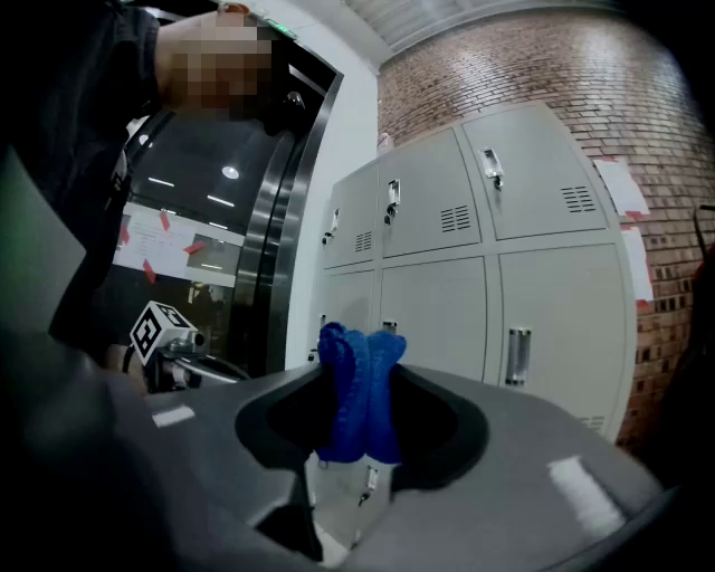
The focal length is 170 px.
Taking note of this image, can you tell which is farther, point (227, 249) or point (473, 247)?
point (227, 249)

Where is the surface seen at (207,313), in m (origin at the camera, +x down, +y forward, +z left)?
(0.134, 0.600, 0.676)

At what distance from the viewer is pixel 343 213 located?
2.189ft

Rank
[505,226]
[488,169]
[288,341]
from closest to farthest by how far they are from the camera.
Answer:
[505,226] < [488,169] < [288,341]

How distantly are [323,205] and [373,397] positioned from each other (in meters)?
0.845

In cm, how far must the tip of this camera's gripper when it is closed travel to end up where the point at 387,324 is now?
34.6

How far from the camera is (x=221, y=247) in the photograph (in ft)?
2.111

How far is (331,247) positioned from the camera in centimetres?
67.9

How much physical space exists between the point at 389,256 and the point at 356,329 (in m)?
0.238

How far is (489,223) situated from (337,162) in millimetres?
842

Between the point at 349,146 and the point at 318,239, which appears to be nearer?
the point at 318,239

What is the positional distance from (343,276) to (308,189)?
0.447 meters

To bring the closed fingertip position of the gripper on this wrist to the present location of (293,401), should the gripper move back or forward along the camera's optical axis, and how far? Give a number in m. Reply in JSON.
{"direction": "back", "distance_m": 0.042}

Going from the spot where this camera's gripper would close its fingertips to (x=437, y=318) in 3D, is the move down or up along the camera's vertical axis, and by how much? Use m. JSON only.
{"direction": "down", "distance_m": 0.026}

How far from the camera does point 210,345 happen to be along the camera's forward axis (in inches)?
23.38

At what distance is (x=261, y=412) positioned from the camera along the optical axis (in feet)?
0.155

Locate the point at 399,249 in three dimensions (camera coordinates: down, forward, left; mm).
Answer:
(-93, 455, -112)

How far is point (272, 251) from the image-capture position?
2.237 feet

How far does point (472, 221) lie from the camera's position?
33.2cm

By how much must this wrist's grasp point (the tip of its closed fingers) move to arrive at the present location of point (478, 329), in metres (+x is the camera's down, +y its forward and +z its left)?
(0.038, 0.184, -0.246)

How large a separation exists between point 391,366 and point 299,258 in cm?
69.5

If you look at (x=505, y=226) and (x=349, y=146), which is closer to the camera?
(x=505, y=226)

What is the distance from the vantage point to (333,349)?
0.322 feet

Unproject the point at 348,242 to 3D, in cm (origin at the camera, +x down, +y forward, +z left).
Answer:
(-14.9, 61.2, 3.9)

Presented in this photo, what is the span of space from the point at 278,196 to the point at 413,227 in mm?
697

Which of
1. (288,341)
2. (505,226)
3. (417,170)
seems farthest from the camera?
(288,341)

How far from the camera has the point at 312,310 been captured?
69.2cm
